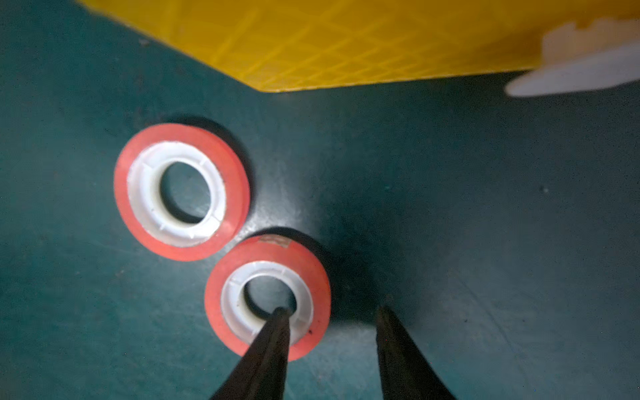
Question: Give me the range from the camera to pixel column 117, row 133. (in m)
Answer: 0.10 meters or so.

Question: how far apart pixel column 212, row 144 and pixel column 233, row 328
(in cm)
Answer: They're about 7 centimeters apart.

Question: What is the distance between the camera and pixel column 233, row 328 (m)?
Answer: I'd estimate 0.10 meters.

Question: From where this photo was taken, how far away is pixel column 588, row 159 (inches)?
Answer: Looks like 4 inches.

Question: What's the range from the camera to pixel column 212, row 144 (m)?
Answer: Pixel column 212, row 144 sits about 0.09 meters away.

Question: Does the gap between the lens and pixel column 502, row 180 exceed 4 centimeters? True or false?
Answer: true

